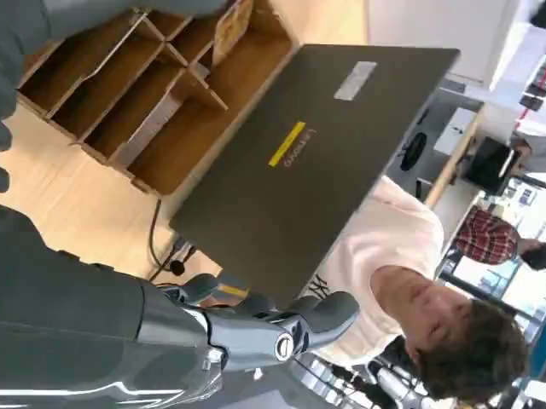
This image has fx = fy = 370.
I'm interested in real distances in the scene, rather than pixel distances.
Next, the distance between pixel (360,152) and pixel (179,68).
0.219 m
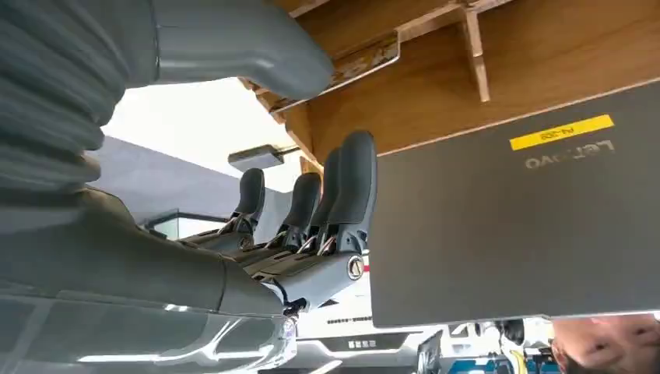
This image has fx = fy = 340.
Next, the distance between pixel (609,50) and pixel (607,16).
0.018 m
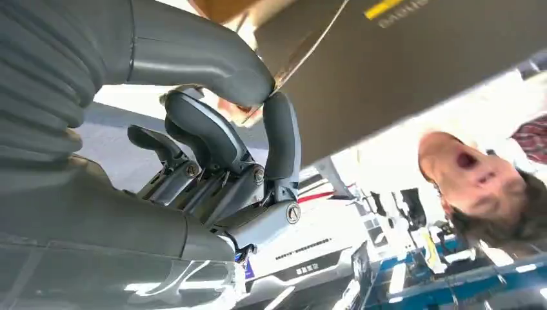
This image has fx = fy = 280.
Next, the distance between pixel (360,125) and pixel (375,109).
0.023 m
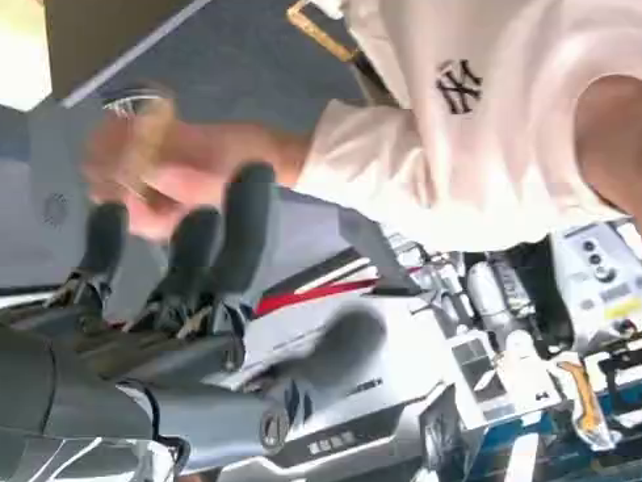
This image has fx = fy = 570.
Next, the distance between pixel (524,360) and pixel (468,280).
0.292 m
